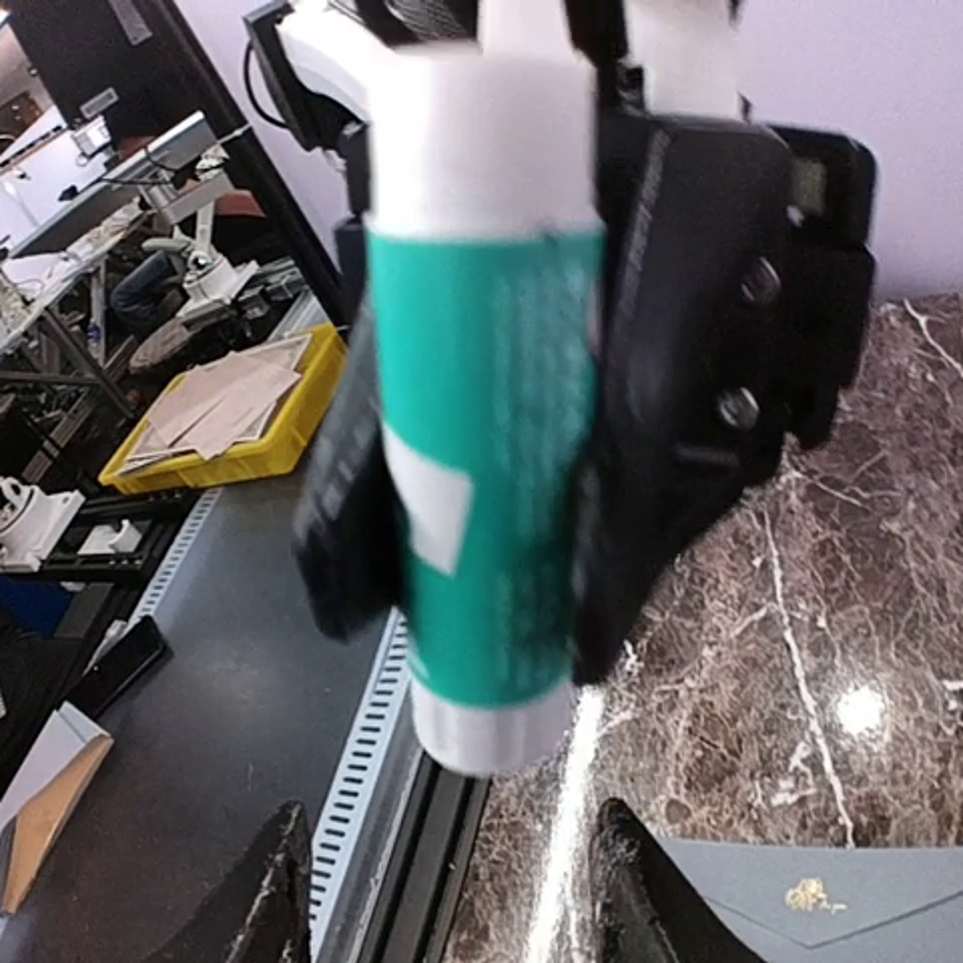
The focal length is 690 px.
<question>Shift the hand to face the small gold emblem at (809, 897): how much over and up or down?</question>
<answer>In the wrist camera view, aligning the jaws with the small gold emblem at (809, 897) takes a move of 198 mm to the right and 246 mm down.</answer>
<question>How far ahead, along the approach direction, is the small gold emblem at (809, 897) from the gripper fingers?</question>
<answer>For the fingertips to be even with the small gold emblem at (809, 897), the arm must advance 107 mm.</answer>
<question>Tell me whether the glue stick at (482, 219) is above or below the gripper axis in the wrist view, and how far.</question>
<answer>The vertical component of the glue stick at (482, 219)'s offset from the gripper axis, in the wrist image, is 84 mm up.</answer>
<question>alignment move for the small white cap at (474, 741)?</question>
<answer>Aiming the tool tip at the small white cap at (474, 741) without moving forward requires 3 mm to the right and 30 mm up.</answer>
<question>How far left or right should I steer the arm to line up with the glue stick at (482, 219)?</question>
<answer>For the fingers to line up with the glue stick at (482, 219), the hand should shift 2 mm to the right.</answer>
